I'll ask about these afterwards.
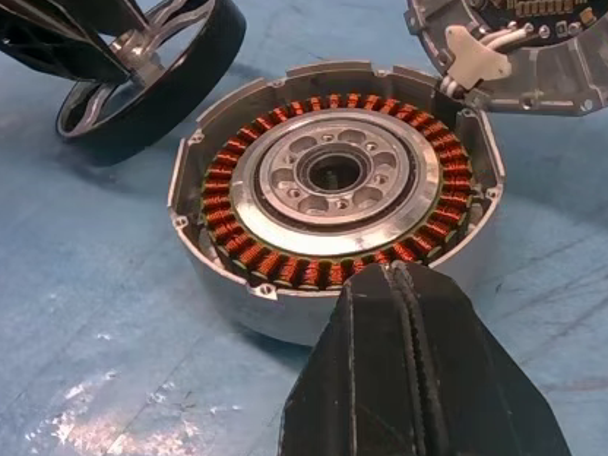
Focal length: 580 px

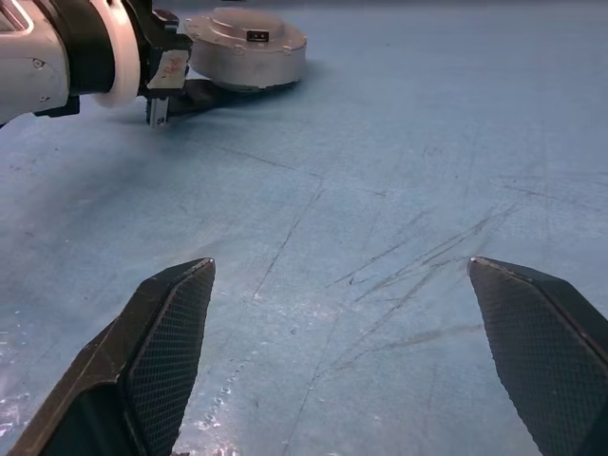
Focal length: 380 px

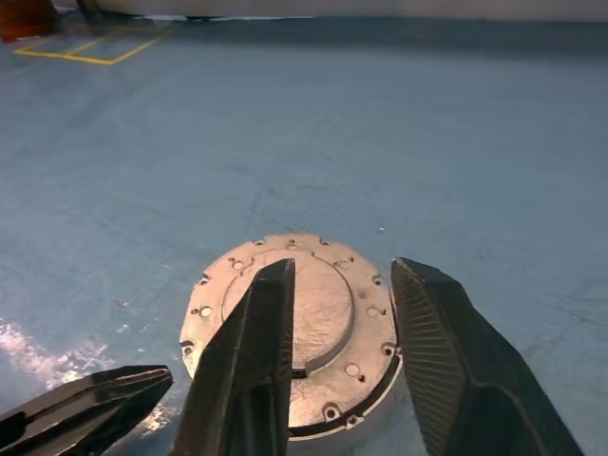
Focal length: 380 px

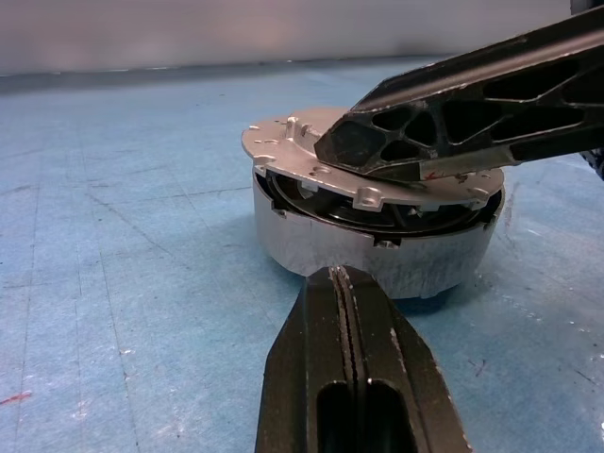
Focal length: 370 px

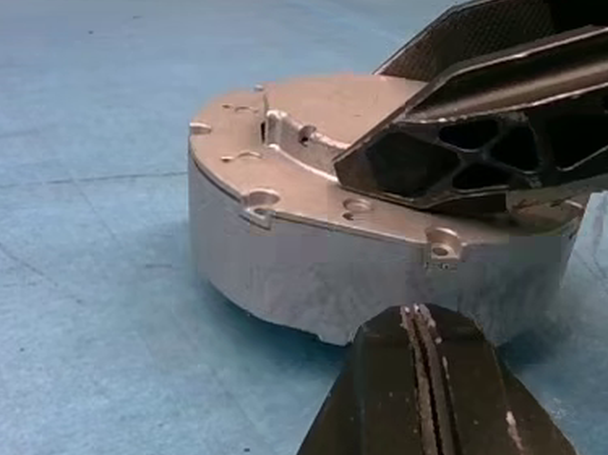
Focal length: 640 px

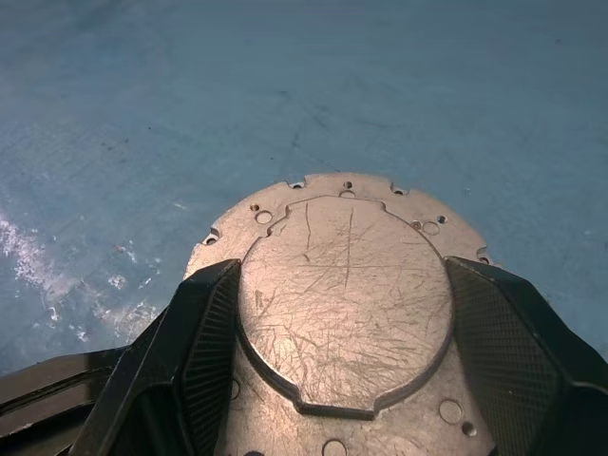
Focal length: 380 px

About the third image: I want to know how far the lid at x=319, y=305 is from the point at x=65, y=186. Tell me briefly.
Looks like 11.9 in.
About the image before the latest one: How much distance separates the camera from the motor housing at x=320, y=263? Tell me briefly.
The depth is 4.7 in.
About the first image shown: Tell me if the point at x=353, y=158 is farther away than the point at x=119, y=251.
no
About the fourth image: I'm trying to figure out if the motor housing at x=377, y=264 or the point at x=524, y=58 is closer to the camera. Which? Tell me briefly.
The point at x=524, y=58 is nearer.
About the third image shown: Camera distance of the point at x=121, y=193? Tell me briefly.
The depth is 13.0 in.
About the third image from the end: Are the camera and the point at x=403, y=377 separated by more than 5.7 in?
no
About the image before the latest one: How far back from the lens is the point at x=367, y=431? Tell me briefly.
Maybe 2.6 in.
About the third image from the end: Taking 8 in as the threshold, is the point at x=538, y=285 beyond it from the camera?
no
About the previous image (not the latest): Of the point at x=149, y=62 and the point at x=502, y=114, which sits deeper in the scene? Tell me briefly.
My answer is the point at x=149, y=62.
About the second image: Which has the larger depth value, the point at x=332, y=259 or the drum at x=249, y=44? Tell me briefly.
The drum at x=249, y=44 is more distant.
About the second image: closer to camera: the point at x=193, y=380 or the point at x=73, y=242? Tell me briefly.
Looks like the point at x=193, y=380.
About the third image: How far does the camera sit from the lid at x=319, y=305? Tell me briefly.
Depth: 6.7 in.
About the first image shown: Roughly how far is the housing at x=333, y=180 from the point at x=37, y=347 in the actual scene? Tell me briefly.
My estimate is 4.0 in.
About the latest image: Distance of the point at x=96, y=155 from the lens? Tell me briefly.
Roughly 9.3 in from the viewpoint.
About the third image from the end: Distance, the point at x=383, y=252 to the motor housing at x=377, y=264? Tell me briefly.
Roughly 0.2 in.
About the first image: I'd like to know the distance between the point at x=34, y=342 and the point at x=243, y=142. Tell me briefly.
Best guess: 3.5 in.
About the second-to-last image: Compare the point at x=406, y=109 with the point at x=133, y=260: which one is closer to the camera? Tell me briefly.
The point at x=406, y=109 is closest.
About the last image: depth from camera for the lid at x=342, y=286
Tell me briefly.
The depth is 3.9 in.
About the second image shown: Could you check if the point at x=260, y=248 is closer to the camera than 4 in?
no
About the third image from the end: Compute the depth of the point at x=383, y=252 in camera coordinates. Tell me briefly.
It's 4.2 in away.
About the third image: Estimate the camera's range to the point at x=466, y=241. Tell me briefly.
It's 9.7 in away.
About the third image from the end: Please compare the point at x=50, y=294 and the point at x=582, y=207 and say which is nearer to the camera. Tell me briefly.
The point at x=50, y=294 is the nearer one.
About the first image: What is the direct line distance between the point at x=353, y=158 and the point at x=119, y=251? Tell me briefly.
About 3.4 in.
